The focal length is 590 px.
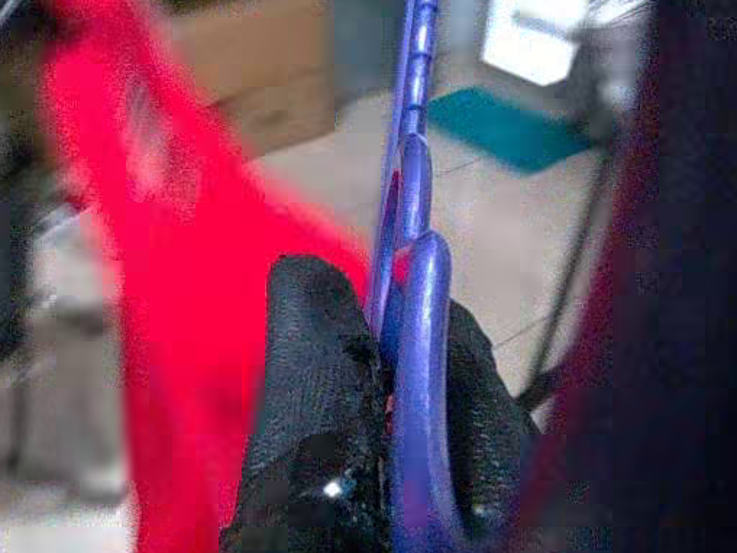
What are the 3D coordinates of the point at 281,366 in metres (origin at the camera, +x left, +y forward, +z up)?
(0.010, 0.067, -0.010)

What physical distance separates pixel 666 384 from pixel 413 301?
29mm

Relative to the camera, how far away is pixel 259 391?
0.068 meters

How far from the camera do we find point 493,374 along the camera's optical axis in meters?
0.075

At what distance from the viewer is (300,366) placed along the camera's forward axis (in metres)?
0.066

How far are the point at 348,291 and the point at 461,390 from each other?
22 mm

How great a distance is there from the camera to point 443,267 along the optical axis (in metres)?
0.075

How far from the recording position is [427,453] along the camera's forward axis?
62 mm

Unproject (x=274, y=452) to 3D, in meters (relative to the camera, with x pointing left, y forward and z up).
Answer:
(0.010, 0.060, -0.018)

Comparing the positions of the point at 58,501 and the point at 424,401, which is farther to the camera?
the point at 58,501

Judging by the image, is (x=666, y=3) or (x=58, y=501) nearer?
(x=666, y=3)

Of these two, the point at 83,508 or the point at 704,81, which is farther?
the point at 83,508

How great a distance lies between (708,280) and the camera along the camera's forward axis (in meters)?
0.047

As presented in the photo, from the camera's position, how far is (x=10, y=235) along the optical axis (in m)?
0.852

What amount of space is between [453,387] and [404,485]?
1.4 cm

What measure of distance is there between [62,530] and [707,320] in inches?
39.71

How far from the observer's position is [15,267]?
812 millimetres
